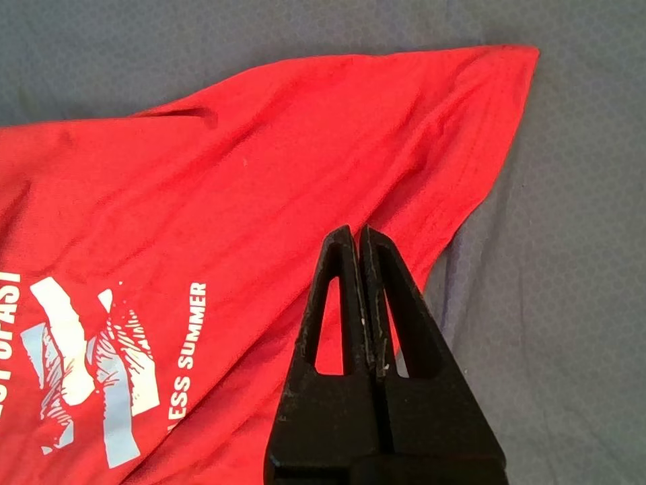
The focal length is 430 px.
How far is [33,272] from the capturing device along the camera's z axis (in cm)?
30.8

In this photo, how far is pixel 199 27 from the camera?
0.31m

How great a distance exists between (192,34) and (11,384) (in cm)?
28.7

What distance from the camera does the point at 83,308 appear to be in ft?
1.02

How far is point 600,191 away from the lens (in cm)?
29.2

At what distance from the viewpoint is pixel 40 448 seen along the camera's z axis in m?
0.31

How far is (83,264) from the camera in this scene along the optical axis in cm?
30.7

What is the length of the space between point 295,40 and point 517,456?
32.9 centimetres

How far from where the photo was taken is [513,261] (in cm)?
29.8

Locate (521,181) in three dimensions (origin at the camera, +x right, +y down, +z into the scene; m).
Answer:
(0.135, -0.042, 0.296)

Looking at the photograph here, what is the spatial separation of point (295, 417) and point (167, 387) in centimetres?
25.9

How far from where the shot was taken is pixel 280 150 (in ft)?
0.99

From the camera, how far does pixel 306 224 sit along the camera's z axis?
0.30 meters

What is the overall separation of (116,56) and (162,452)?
0.939 ft

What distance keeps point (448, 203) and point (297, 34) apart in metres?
0.16

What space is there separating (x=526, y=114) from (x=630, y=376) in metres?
0.19

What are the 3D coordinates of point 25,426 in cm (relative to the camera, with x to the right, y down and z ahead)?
(-21.7, 13.3, 31.0)

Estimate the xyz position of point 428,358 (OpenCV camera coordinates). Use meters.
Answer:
(0.023, 0.025, 0.092)
